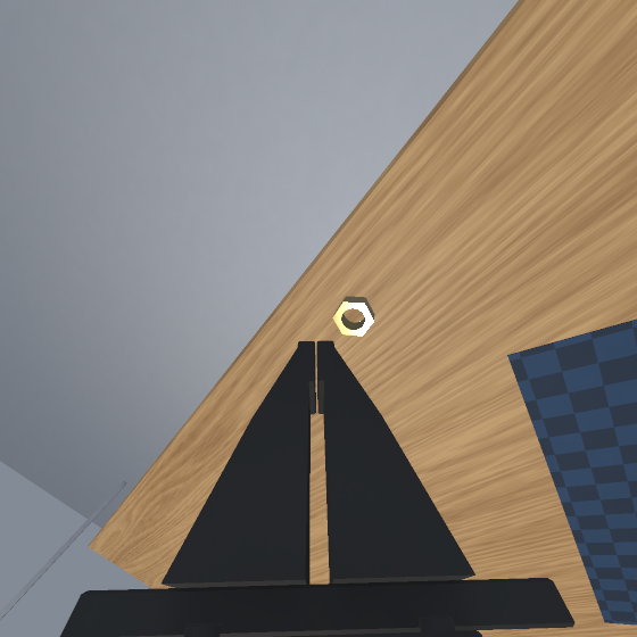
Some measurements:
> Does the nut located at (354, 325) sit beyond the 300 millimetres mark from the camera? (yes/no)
No.
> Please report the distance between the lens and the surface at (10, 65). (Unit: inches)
37.0 inches.
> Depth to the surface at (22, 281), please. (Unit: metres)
1.421 metres.
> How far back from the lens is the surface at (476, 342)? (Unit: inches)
5.1 inches.
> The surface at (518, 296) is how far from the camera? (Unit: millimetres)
117 millimetres.
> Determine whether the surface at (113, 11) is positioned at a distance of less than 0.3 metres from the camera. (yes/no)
No.
